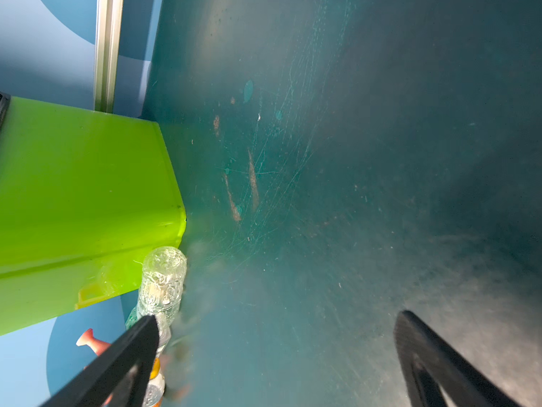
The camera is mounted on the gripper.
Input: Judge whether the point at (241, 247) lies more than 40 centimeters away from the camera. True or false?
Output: false
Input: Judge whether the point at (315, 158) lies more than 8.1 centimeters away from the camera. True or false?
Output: true
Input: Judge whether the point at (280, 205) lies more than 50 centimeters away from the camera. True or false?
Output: false
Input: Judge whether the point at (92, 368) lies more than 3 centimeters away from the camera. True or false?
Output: true
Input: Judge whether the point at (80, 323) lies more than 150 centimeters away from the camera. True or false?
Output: false
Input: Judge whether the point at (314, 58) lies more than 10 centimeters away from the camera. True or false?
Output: true
